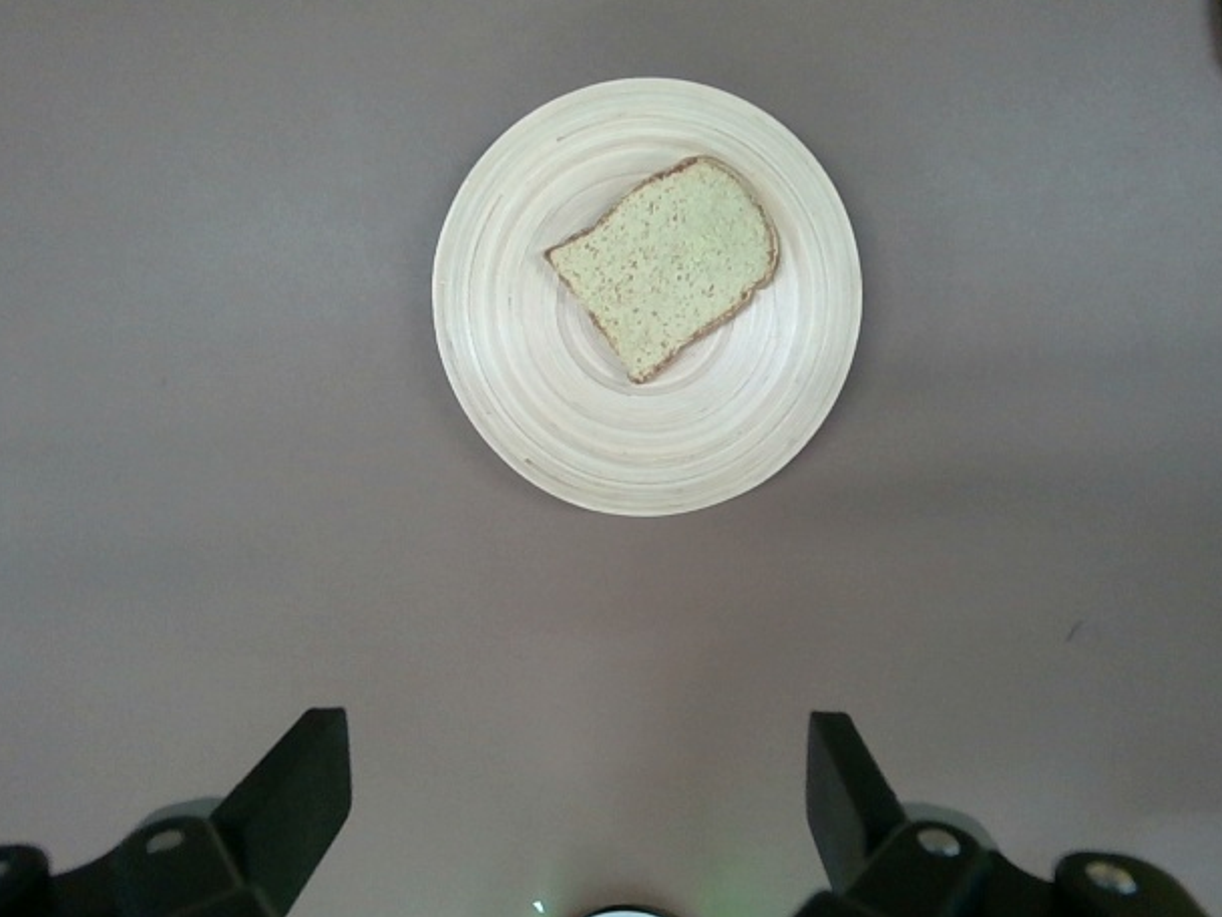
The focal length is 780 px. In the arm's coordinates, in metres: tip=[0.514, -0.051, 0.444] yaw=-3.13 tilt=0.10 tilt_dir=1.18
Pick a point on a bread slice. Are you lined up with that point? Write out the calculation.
Bread slice: pixel (682, 254)
Going straight down, the gripper lands at: (635, 446)
Offset right in the image ≈ 0.037 m
Offset up in the image ≈ 0.139 m
Image right, in the arm's axes = (cos(yaw), sin(yaw)) = (cos(-3.13), sin(-3.13)) = (-1.000, -0.012)
Image up, in the arm's axes = (-sin(yaw), cos(yaw)) = (0.012, -1.000)
Move = offset right × image right + offset up × image up = 0.037 × (-1.000, -0.012) + 0.139 × (0.012, -1.000) = (-0.035, -0.139) m
New position = tip + move = (0.514, -0.051) + (-0.035, -0.139) = (0.479, -0.190) m
Distance to move = √((-0.035)² + (-0.139)²) = 0.143 m
Lined up (within 0.02 m)? 0.143 ≥ 0.02, so no
